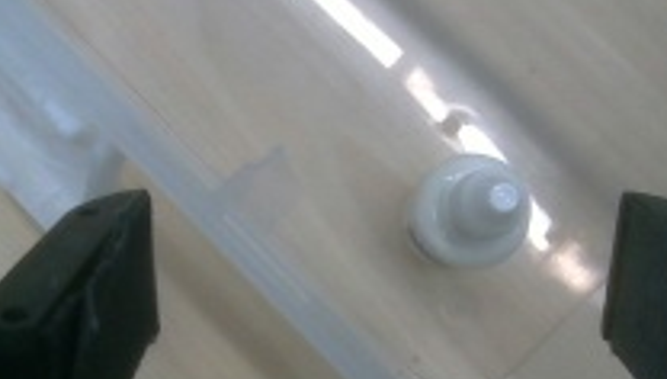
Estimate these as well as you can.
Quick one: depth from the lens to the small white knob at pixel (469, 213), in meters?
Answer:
0.162 m
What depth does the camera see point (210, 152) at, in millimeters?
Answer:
241 mm
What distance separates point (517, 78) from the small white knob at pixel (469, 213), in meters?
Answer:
0.098 m
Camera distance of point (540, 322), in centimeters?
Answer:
23.5 cm
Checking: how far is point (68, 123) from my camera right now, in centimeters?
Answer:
14.1 cm
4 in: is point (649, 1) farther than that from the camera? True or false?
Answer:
true
